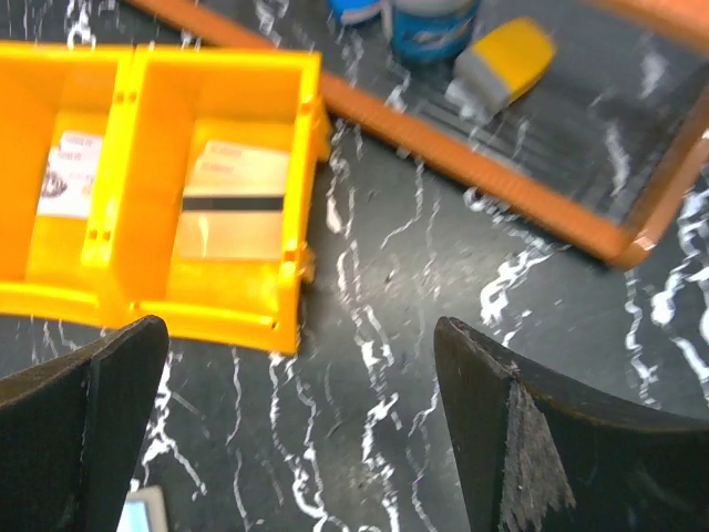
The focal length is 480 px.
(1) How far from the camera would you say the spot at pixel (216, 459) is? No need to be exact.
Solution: Approximately 33 cm
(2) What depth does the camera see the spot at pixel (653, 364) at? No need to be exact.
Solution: Approximately 32 cm
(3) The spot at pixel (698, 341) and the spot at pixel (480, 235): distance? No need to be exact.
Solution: Approximately 15 cm
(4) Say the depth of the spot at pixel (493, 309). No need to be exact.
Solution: Approximately 33 cm
